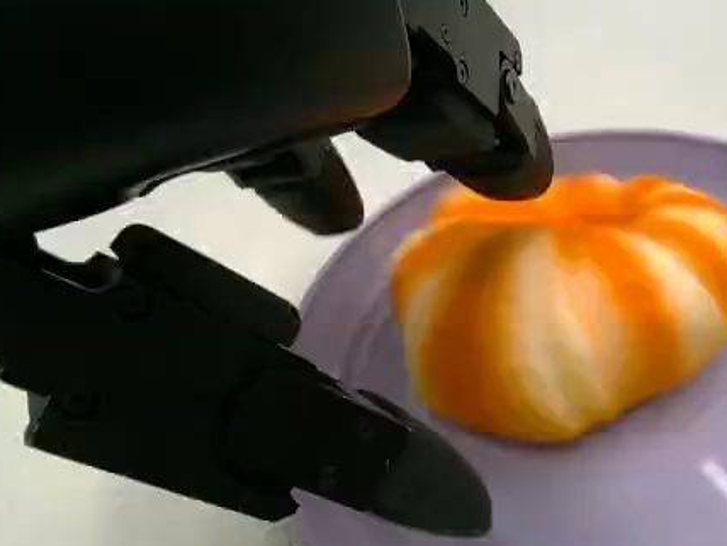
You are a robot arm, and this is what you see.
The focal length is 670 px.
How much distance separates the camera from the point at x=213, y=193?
Roughly 33.1 cm
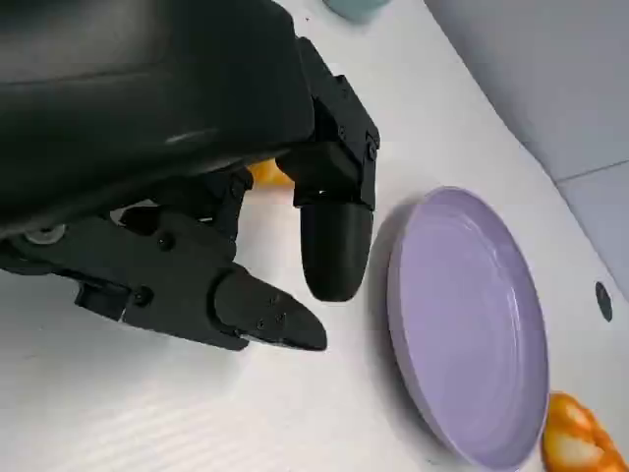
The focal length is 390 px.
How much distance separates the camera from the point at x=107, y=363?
Roughly 14.5 cm
